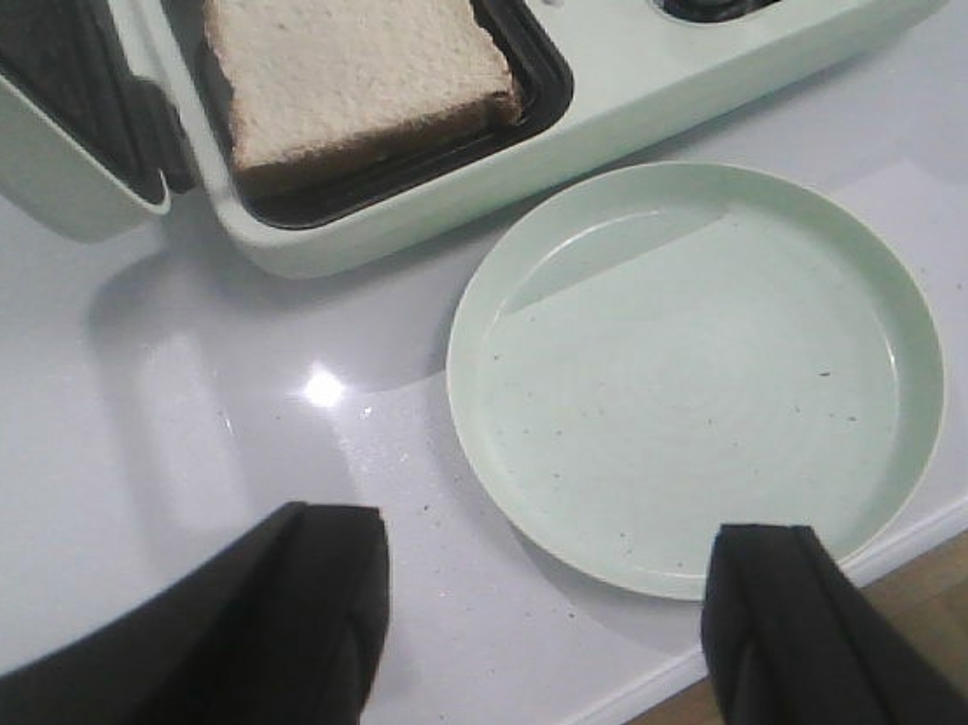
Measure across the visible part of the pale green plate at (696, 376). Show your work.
Actual size ≈ 18.5 cm
Edges: (462, 443), (925, 304)
Size in pixels = sqrt((925 - 462)^2 + (443 - 304)^2) = 483 px
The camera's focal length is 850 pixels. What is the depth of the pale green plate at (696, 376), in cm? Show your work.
Distance = focal length * actual size / size in pixels = 850 * 18.5 / 483 = 32.6 cm
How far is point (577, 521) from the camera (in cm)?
31.6
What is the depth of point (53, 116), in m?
0.239
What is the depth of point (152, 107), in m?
0.324
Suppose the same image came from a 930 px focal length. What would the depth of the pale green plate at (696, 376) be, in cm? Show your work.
Distance = focal length * actual size / size in pixels = 930 * 18.5 / 483 = 35.6 cm
